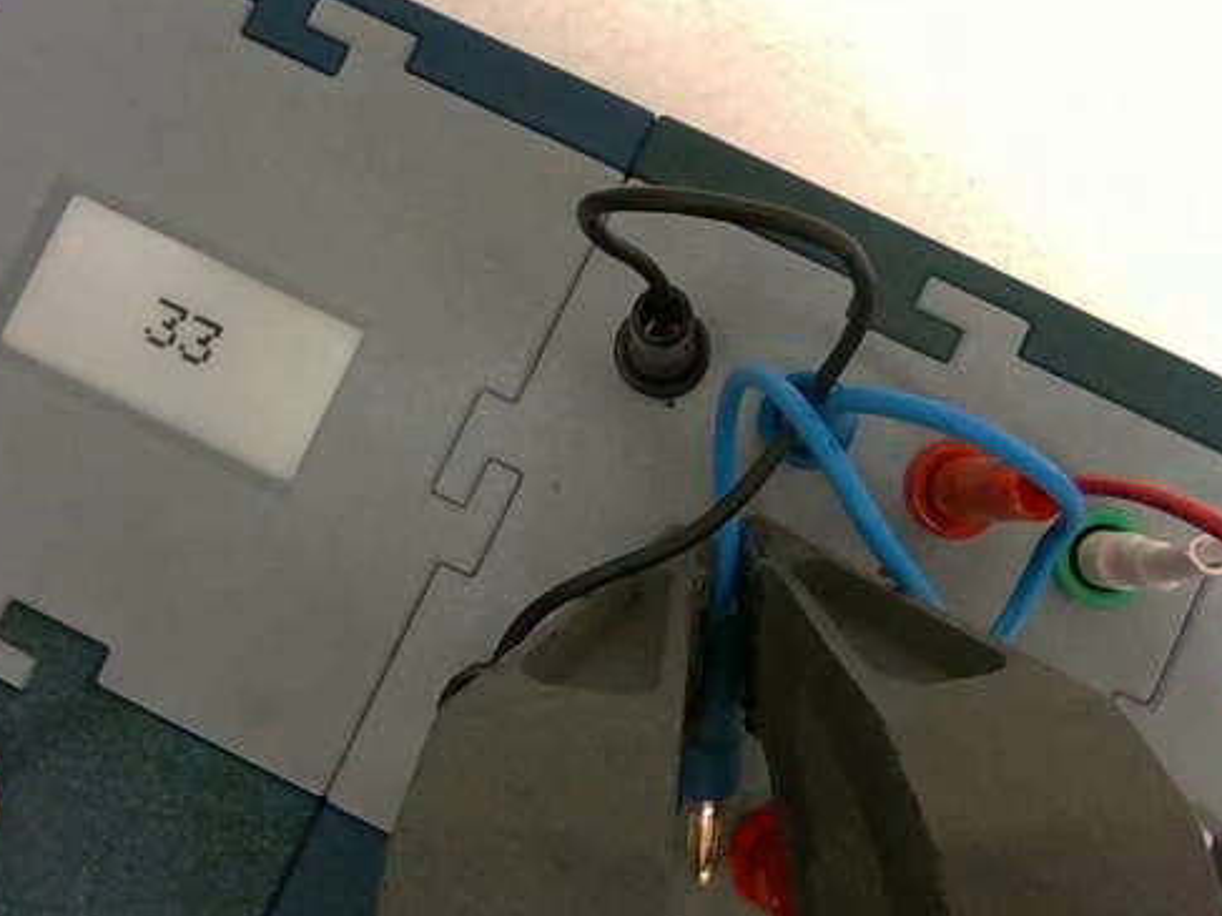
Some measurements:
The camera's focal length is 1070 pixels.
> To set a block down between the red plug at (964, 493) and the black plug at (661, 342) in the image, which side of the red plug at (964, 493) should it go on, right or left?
Left
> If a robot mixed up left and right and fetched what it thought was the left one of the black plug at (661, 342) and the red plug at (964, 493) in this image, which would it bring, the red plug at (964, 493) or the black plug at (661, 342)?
The red plug
